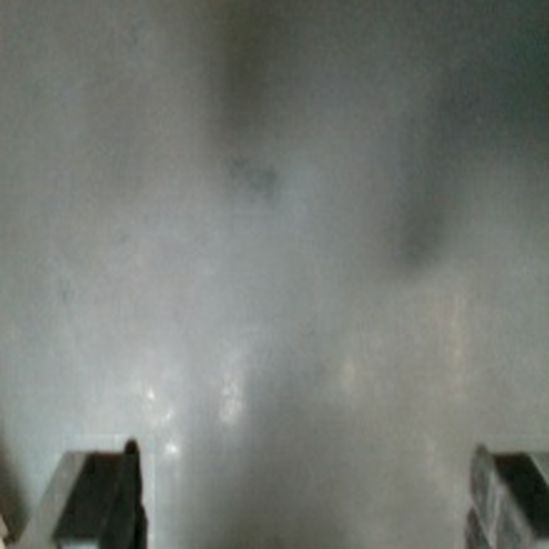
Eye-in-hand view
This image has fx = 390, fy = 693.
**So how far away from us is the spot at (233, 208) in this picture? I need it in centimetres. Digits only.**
11.0

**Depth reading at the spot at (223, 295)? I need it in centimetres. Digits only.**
11.6

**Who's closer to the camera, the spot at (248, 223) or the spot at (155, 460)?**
spot at (248, 223)

